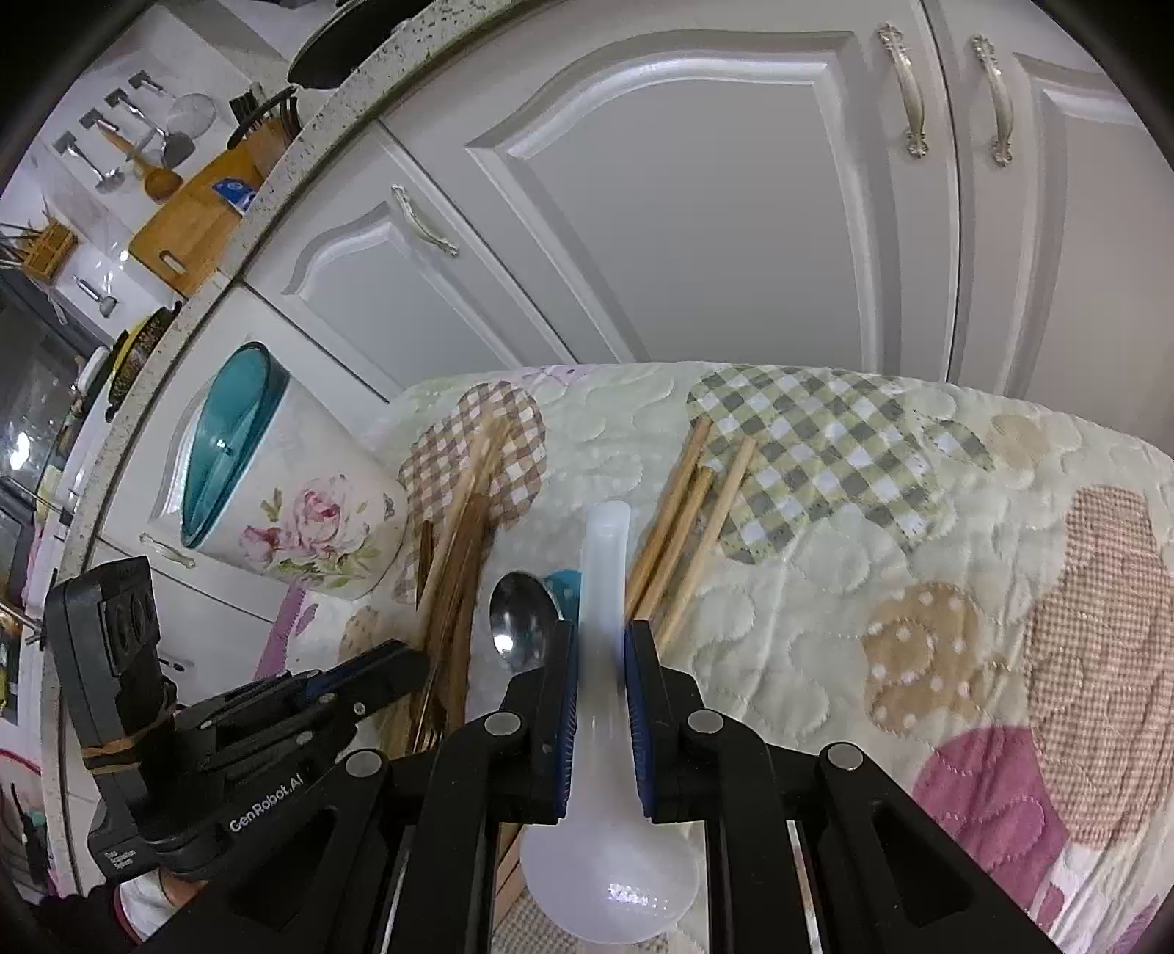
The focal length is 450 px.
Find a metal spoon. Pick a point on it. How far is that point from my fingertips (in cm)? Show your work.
Where the fingertips would meet: at (595, 645), depth ≈ 12.9 cm
Metal spoon: at (523, 610), depth ≈ 16.9 cm
Forward = object depth - fingertip depth = 16.9 - 12.9 = 4.0 cm
Right of the fingertips ≈ -2.7 cm
Down from the fingertips ≈ -0.2 cm
Distance = sqrt(forward^2 + right^2 + down^2) = sqrt(4.0^2 + (-2.7)^2 + (-0.2)^2) = 4.8 cm
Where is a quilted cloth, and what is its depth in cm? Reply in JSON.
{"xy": [939, 581], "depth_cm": 11.6}
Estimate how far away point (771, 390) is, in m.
0.179
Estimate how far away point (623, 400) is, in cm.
21.9
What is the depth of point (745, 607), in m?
0.149
